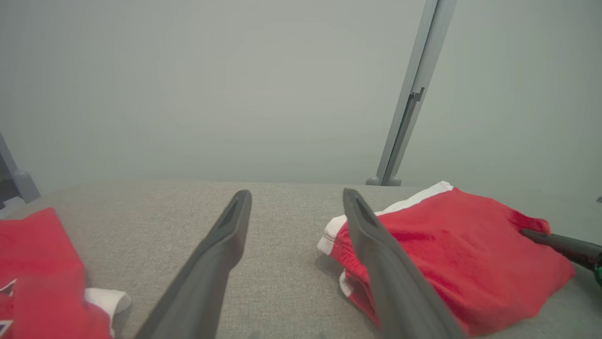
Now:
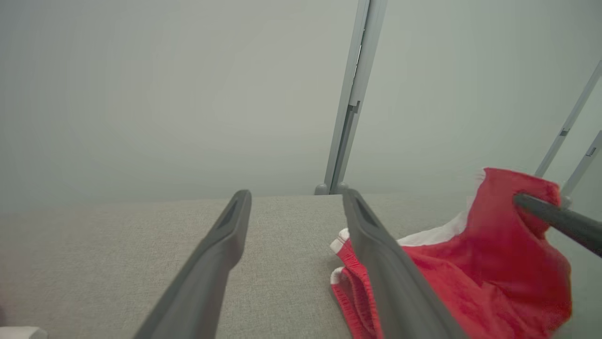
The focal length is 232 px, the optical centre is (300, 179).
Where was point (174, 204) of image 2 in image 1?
[238, 184]
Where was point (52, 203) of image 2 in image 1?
[119, 180]
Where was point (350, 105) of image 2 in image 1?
[412, 93]
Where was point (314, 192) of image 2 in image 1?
[365, 184]
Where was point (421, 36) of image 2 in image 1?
[500, 16]
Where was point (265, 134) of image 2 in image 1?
[321, 121]
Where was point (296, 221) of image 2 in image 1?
hidden
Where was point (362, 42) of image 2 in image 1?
[432, 22]
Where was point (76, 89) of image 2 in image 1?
[146, 71]
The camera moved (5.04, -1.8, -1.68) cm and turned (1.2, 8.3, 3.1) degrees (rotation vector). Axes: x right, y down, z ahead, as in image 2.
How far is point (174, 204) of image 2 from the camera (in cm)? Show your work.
Match in image 1: (238, 184)
Lens distortion: small
Without the rotation = (238, 184) rotated by (-1.2, -8.3, -3.1) degrees = (201, 194)
Parallax in x = 201 − 174 = 27 px
Pixels from centre = 201 − 300 = -99 px
Depth = (focal length × move right − pixels from centre × move ahead) / parallax = (232 × 5.04 − (-99) × (-1.68)) / 27 = (1169.28 − 166.32) / 27 = 1002.96 / 27 = 37.1 cm
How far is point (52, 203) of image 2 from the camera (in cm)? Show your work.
Match in image 1: (119, 180)
Lens distortion: too large to triangulate
Estimated depth ≈ 53.9 cm
